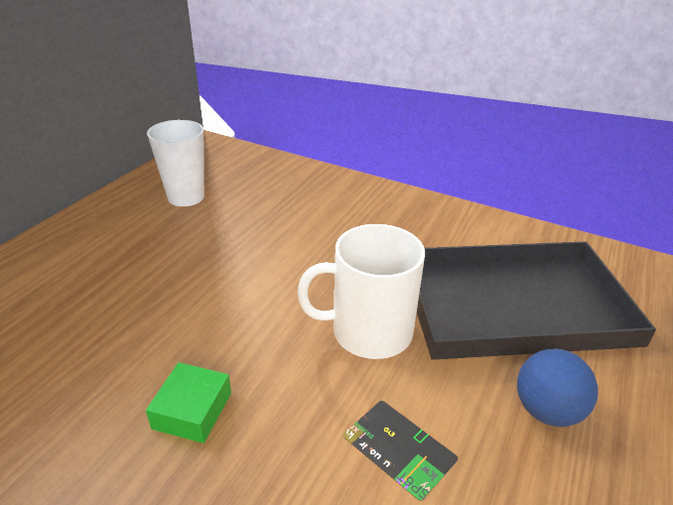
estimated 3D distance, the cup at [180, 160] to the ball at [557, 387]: 52.4 cm
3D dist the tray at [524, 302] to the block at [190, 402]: 37.6 cm
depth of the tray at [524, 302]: 62.3 cm
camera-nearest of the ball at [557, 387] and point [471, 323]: the ball at [557, 387]
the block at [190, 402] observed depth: 47.5 cm
